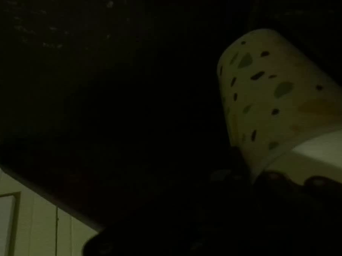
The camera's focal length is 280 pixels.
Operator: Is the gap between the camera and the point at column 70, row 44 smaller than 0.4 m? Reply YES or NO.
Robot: YES
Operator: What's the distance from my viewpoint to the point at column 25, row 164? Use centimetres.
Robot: 25 cm
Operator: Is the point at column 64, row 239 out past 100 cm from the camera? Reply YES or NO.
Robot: NO
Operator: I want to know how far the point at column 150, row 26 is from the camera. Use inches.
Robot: 8 in
